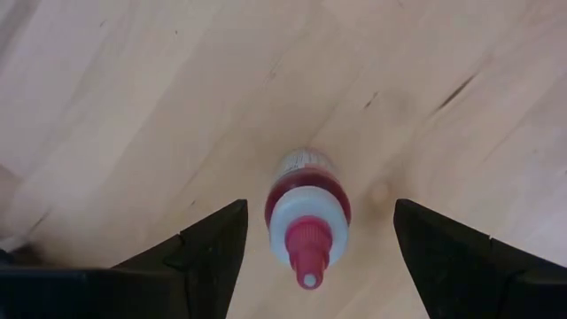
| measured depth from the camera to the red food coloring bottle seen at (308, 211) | 4 in. |
